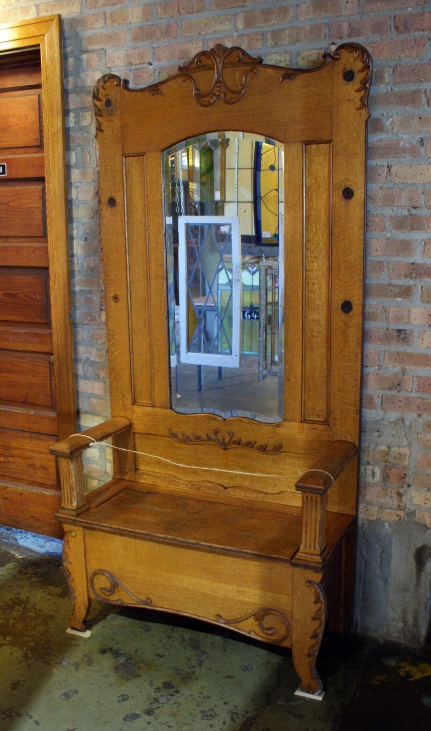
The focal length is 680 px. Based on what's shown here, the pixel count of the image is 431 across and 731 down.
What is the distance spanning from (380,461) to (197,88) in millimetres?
1546

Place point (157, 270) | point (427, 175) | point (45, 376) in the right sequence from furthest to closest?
1. point (45, 376)
2. point (157, 270)
3. point (427, 175)

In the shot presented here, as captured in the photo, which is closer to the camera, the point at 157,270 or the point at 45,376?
the point at 157,270

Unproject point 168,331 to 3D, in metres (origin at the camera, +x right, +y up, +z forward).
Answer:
(-0.19, 0.14, 2.78)

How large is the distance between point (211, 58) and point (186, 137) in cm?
29

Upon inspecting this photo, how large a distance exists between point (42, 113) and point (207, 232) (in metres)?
1.03

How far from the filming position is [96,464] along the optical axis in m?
3.18

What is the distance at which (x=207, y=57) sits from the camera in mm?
2502

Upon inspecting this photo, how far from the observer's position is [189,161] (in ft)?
8.54

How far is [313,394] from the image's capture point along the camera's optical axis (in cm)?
256

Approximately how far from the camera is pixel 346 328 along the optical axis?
2453 millimetres

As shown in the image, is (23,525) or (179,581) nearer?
(179,581)

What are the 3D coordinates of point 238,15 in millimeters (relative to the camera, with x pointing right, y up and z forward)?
(84, 1272, 2471)

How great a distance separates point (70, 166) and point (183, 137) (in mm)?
614

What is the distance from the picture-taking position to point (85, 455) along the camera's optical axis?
126 inches

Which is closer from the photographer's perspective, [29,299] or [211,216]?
[211,216]

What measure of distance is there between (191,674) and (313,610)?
1.80 feet

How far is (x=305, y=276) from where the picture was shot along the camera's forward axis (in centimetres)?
249

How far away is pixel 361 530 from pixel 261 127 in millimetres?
1545

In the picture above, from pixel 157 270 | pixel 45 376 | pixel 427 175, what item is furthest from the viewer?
pixel 45 376

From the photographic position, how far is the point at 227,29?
8.19ft

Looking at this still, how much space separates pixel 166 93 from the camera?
2598 mm

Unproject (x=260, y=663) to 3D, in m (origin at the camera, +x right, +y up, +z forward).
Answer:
(0.16, -1.09, 2.49)
